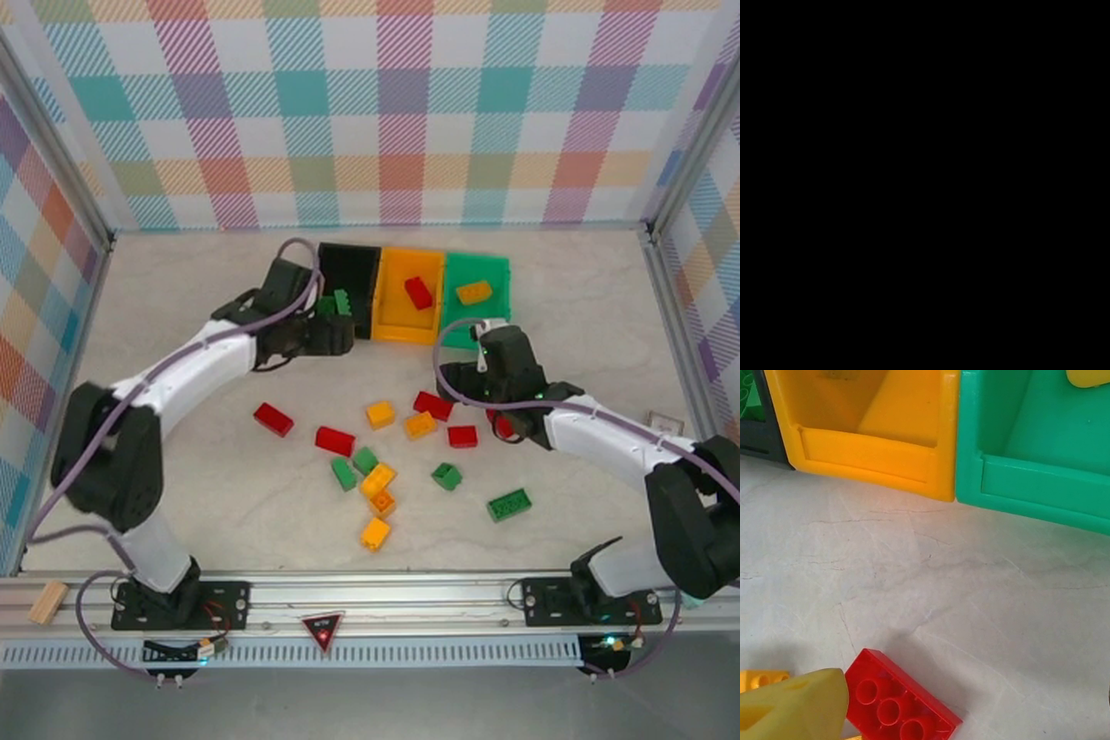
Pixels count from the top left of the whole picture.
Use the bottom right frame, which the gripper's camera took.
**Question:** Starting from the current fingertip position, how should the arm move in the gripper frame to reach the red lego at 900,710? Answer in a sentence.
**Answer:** The end effector reaches the red lego at 900,710 with its fingertips after moving 0.038 m to the left, 0.063 m down and 0.042 m forward.

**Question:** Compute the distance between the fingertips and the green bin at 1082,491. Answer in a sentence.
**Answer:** The gap between the jaw tips and the green bin at 1082,491 is about 0.109 m.

